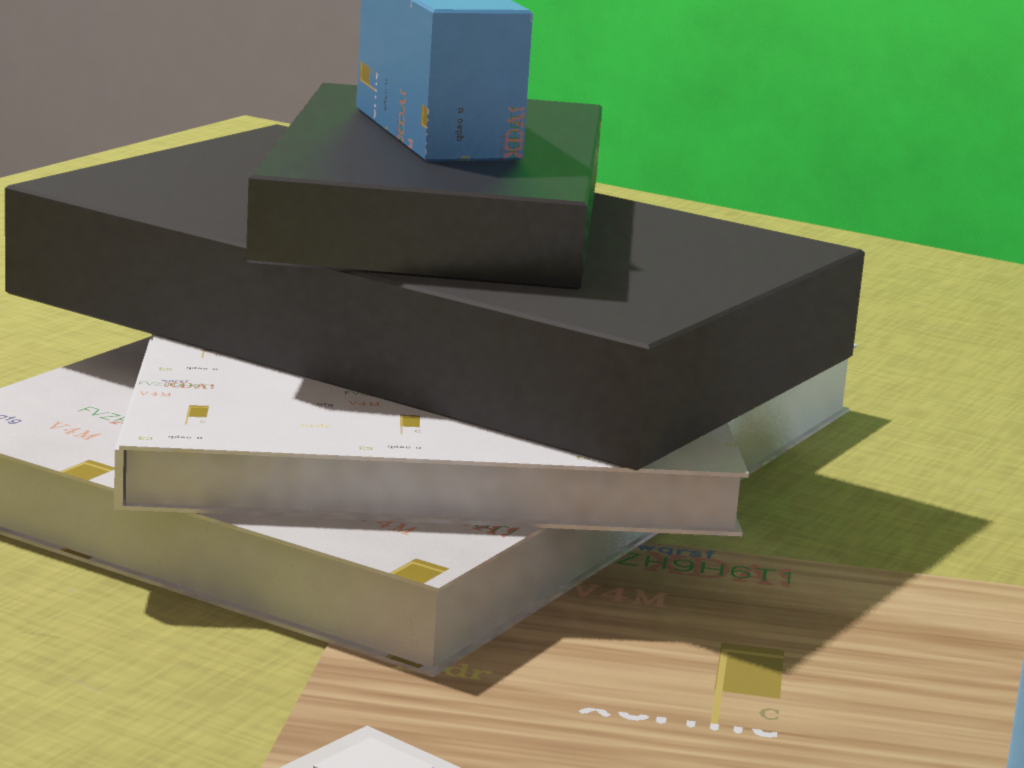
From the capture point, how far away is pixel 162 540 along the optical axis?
1.764 feet

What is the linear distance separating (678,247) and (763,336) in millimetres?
44

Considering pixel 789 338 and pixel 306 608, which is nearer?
pixel 306 608

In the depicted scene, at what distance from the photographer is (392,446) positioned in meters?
0.53

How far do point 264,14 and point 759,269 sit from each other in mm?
3256

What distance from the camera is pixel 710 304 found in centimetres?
55.2

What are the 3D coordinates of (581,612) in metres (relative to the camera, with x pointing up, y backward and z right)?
(-0.054, -0.542, 0.016)

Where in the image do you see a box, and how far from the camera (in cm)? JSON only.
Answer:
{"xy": [447, 75], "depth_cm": 57.2}

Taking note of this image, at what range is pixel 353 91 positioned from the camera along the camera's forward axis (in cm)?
65.5

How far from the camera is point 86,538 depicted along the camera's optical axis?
1.806ft

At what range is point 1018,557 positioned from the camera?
0.59m

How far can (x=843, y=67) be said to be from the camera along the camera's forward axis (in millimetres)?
1065

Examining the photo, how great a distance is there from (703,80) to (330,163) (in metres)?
0.56

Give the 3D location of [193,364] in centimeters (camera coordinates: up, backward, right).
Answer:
(0.5, -58.0, -8.0)

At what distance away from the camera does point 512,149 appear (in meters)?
0.58

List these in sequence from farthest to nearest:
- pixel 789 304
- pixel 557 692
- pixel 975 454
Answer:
pixel 975 454 → pixel 789 304 → pixel 557 692

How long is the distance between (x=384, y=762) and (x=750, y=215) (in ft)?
1.73

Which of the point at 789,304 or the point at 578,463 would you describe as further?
the point at 789,304
